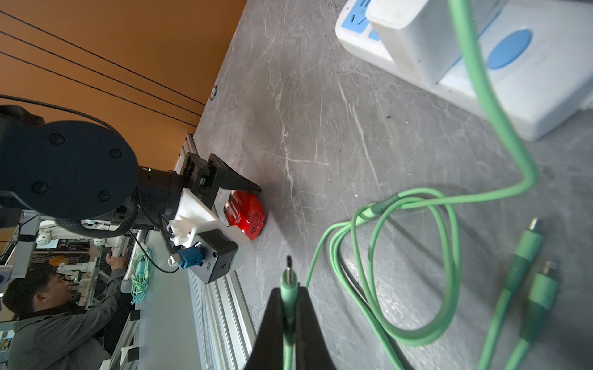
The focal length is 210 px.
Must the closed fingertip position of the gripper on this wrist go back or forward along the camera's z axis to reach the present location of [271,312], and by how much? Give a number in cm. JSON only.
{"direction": "back", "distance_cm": 1.8}

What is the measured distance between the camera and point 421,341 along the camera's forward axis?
0.409 ft

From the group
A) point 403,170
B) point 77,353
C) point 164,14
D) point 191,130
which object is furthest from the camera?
point 77,353

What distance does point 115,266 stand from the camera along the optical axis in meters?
1.257

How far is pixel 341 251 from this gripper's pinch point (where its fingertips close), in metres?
0.106

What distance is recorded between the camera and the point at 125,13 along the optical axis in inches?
18.20

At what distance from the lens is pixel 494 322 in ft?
0.372

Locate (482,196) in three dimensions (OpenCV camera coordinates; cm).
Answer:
(11.8, 0.9, 12.7)

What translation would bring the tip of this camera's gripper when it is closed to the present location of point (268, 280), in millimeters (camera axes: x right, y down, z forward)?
(-27, 64, 160)

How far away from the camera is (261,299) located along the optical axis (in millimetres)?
258

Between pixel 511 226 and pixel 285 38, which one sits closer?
pixel 511 226

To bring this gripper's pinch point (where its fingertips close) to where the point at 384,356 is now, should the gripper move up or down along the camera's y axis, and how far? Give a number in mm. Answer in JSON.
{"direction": "down", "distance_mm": 67}

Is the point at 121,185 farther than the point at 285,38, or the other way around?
the point at 285,38

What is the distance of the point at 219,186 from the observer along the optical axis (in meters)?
0.243

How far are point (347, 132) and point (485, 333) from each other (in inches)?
6.55

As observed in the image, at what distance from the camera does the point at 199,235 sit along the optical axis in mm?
184

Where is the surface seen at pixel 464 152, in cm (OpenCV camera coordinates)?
(11.6, -1.8, 13.9)

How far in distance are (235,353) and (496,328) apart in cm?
28.4

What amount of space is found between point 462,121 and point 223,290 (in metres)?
0.353

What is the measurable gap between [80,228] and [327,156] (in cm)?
22.9

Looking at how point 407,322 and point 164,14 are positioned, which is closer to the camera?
point 407,322

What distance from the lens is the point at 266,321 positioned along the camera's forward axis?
0.073 m

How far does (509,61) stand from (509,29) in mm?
18

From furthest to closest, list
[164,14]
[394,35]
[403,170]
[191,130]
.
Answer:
[191,130] → [164,14] → [403,170] → [394,35]

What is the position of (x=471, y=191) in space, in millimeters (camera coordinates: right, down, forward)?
(115, 6, 132)

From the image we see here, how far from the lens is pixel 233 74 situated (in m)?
0.479

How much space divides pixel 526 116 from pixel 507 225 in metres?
0.056
